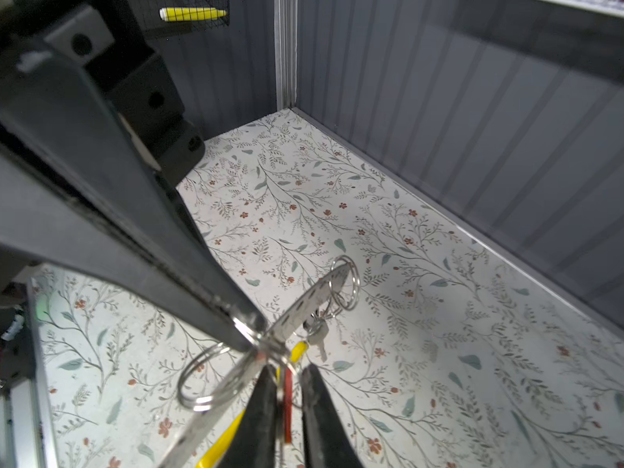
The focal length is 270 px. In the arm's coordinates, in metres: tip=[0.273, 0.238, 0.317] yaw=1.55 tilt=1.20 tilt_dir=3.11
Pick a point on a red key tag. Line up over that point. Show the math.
Red key tag: pixel (287, 406)
Spot straight below the gripper: (287, 379)
Gap right in the image ≈ 0.000 m
Gap up in the image ≈ -0.009 m
Image right, in the arm's axes = (cos(yaw), sin(yaw)) = (cos(1.55), sin(1.55)) = (0.021, 1.000)
Image up, in the arm's axes = (-sin(yaw), cos(yaw)) = (-1.000, 0.021)
Move = gap right × image right + gap up × image up = 0.000 × (0.021, 1.000) + (-0.009) × (-1.000, 0.021) = (0.009, 0.000) m
New position = tip + move = (0.273, 0.238) + (0.009, 0.000) = (0.282, 0.238) m
Length of the move = √(0.009² + 0.000²) = 0.009 m
Lined up before the move (within 0.02 m)? 0.009 < 0.02, so yes
